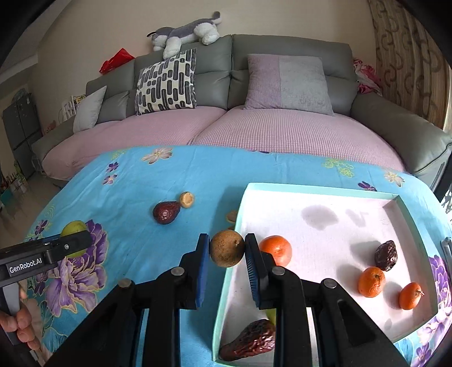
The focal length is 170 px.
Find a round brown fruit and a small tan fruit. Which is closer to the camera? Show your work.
Round brown fruit: at (226, 252), depth ≈ 10.7 cm
Small tan fruit: at (187, 200), depth ≈ 26.5 cm
Comparison: 10.7 < 26.5
Closer to the camera: round brown fruit
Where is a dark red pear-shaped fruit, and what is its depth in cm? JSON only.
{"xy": [166, 212], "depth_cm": 23.4}
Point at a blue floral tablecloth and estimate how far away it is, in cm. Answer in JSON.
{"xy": [136, 198], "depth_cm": 29.6}
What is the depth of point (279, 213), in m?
0.239
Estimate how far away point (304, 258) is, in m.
0.181
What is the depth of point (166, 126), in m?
0.614
